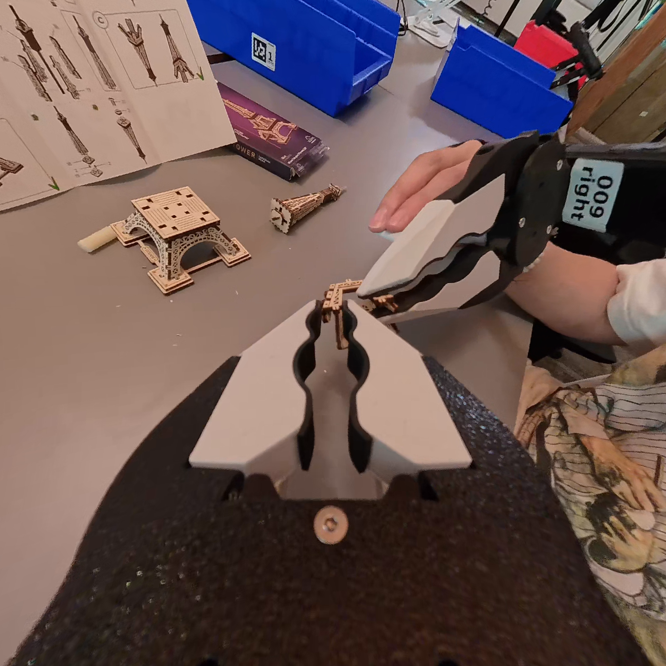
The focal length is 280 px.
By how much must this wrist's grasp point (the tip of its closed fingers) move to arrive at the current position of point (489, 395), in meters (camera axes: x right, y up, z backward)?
(0.153, -0.076, -0.122)

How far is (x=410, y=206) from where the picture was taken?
0.176m

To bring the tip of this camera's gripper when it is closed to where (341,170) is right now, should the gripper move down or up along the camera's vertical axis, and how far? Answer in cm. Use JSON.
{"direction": "up", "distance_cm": 21.1}

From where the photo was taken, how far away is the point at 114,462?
16.9 centimetres

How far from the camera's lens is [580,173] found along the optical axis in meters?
0.171

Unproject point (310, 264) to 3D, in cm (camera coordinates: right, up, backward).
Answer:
(-2.3, 7.0, -28.9)

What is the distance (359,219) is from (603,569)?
38.1 cm

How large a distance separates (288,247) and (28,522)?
26.4cm

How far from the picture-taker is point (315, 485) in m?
0.194

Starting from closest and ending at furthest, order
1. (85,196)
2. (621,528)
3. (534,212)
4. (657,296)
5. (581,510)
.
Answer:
(534,212), (621,528), (581,510), (85,196), (657,296)

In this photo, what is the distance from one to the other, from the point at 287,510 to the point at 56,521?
183 millimetres

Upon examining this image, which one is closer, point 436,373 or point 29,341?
point 436,373

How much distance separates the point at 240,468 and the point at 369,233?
1.057ft

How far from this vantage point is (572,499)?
0.773 feet

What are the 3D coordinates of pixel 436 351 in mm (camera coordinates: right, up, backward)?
(104, -18, -282)

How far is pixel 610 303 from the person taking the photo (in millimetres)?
313

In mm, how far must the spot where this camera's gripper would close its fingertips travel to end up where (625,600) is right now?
280

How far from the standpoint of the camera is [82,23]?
0.224 m

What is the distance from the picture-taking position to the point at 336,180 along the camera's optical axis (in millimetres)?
372

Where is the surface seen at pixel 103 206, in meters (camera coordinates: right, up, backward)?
(-0.205, 0.113, -0.250)

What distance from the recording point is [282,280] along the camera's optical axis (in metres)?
0.268

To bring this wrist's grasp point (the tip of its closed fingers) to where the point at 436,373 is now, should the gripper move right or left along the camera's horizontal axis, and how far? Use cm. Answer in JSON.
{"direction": "right", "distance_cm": 3.3}

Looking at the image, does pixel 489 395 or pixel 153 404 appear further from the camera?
pixel 489 395

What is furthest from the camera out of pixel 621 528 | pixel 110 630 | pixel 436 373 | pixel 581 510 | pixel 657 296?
pixel 657 296

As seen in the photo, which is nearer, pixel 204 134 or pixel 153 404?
pixel 153 404

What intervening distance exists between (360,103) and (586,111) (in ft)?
12.348
